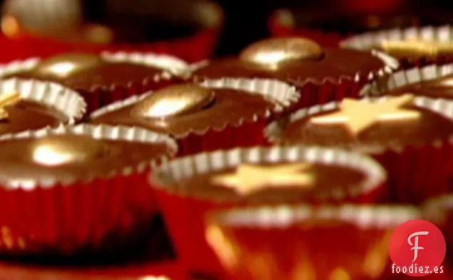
(1) What is the distance between the camera and the chocolate candy at pixel 292,62?
Solution: roughly 11in
(2) distance camera the white paper liner at pixel 271,157
Solution: roughly 8in
(3) i need the depth for the star-shaped topping at pixel 369,112
Solution: roughly 9in
(4) Between the two, the star-shaped topping at pixel 369,112 and the chocolate candy at pixel 292,62, which is the larger?
Solution: the chocolate candy
(5) How far off is the chocolate candy at pixel 292,62 from the star-shaped topping at pixel 369,112?
Solution: roughly 2in
